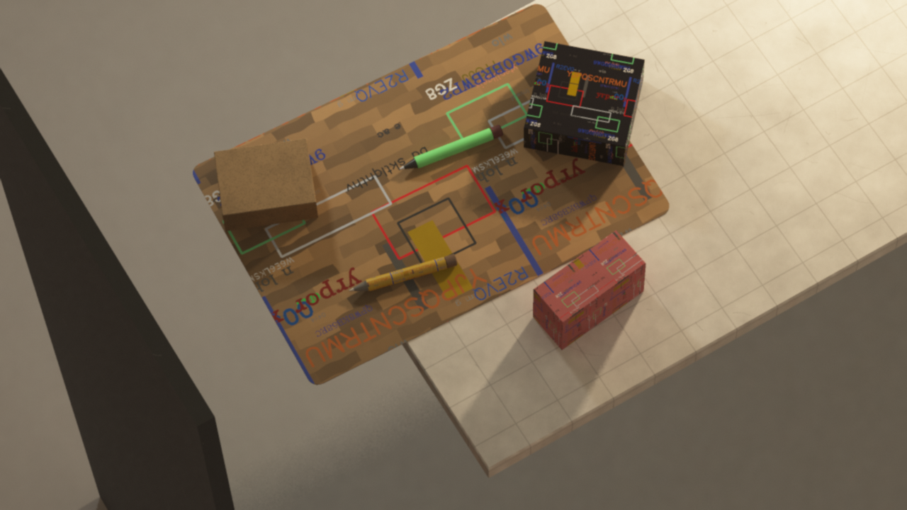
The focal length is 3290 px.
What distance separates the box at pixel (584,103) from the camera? 396 centimetres
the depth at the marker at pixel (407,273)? 391 centimetres
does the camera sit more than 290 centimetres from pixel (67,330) yes
